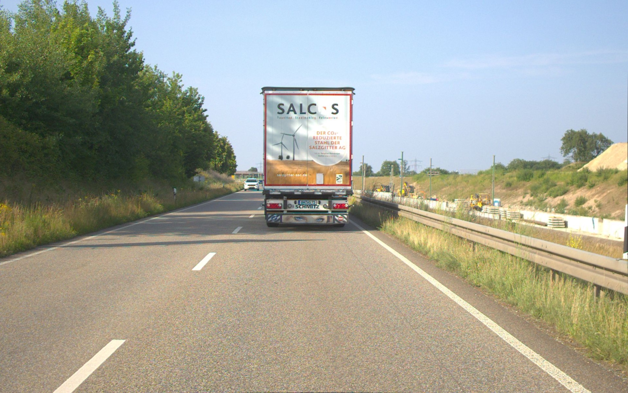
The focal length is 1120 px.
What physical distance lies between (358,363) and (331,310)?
3738 millimetres

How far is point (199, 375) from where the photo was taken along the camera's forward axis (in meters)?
8.55

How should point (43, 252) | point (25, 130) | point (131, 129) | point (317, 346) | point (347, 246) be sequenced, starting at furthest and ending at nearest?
point (131, 129)
point (25, 130)
point (347, 246)
point (43, 252)
point (317, 346)

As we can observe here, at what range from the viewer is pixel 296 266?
63.4ft

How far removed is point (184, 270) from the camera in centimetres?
1850

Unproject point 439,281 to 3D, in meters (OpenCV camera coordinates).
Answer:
(1.91, 1.31, 16.75)

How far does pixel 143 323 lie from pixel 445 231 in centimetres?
1334

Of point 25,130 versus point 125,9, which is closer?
point 25,130

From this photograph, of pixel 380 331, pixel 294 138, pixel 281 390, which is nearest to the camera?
pixel 281 390

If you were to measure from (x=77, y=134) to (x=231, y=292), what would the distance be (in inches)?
1466

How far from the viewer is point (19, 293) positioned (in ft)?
48.7

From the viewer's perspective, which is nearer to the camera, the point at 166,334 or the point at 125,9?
the point at 166,334

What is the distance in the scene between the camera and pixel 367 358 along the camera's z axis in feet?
31.6

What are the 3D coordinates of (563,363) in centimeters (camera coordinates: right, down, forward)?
(212, 143, 946)

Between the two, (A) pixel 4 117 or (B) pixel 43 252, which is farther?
(A) pixel 4 117

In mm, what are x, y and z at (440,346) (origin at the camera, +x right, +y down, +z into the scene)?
(1196, 1422, 10404)

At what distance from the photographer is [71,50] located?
5094 centimetres

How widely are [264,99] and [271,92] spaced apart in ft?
1.59

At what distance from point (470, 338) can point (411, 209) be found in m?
20.6

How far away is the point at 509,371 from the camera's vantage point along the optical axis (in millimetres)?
8940

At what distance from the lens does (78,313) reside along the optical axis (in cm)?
1263

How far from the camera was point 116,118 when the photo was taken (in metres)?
58.3

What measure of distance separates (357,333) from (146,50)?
56.4 meters
